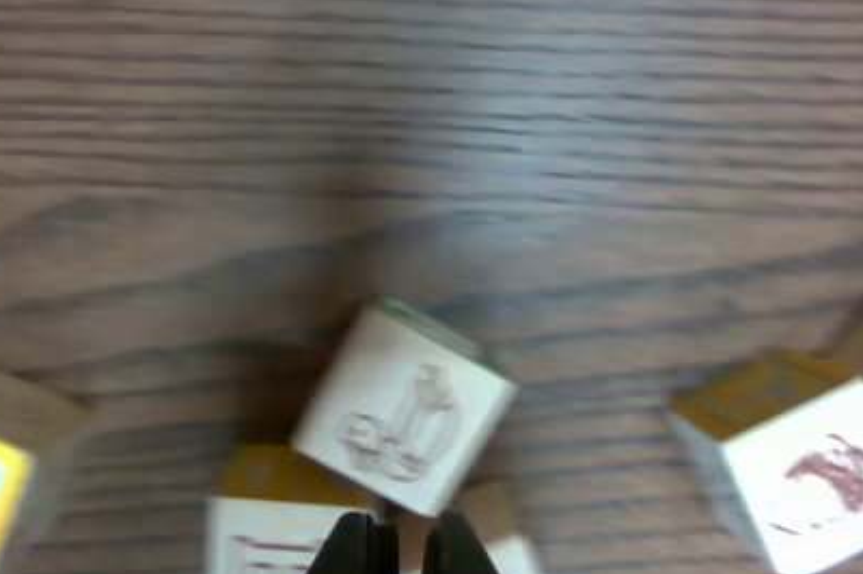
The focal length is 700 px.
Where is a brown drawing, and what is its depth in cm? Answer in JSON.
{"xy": [395, 449], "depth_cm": 13.1}
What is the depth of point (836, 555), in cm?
13.2
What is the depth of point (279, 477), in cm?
14.1
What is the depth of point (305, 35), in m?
0.149
